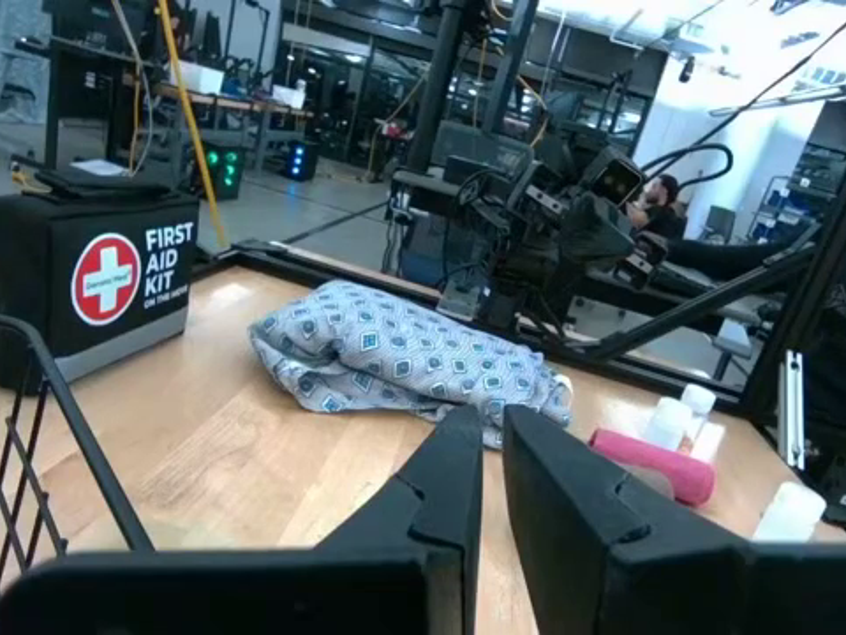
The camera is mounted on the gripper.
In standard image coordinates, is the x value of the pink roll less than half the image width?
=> no
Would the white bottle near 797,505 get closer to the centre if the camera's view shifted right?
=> yes
